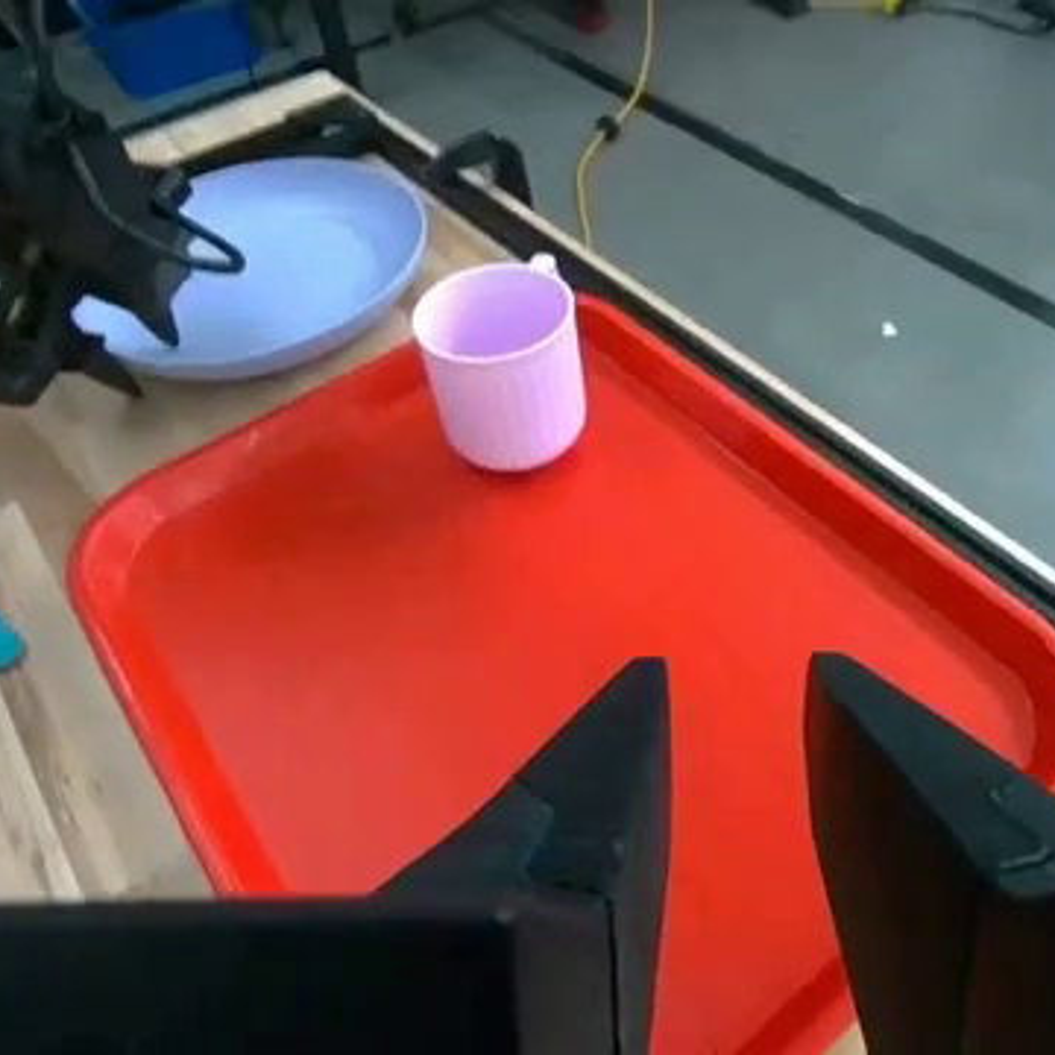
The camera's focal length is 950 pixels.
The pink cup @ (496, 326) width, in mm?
80 millimeters
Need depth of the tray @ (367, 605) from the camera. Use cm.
49.3 centimeters
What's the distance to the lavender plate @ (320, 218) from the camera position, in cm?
73.4 centimeters
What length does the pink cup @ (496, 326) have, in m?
0.114 meters
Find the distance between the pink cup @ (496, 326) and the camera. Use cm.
53.7 centimeters
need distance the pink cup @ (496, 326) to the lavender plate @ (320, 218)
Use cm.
29.0 centimeters
